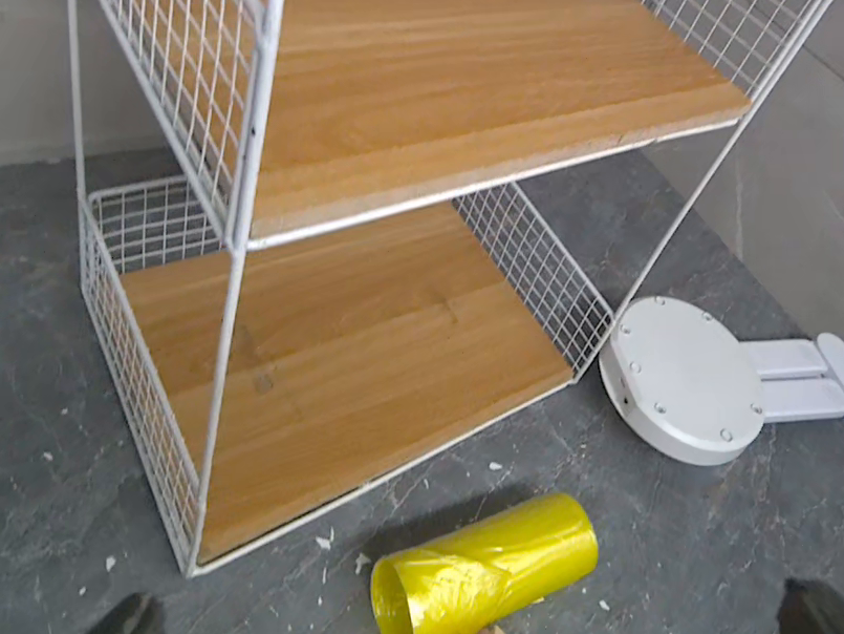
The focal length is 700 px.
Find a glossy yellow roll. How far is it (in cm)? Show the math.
Position in the image: (449, 586)
Edges: (376, 620), (588, 521)
Span in the image = √((588 − 376)² + (620 − 521)²) = 234 px
True span ≈ 13.3 cm
Distance from the camera = focal length × true span ÷ span in the image = 700 × 13.3 ÷ 234 = 39.8 cm
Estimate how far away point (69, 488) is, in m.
0.39
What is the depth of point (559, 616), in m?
0.43
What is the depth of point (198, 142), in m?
0.24
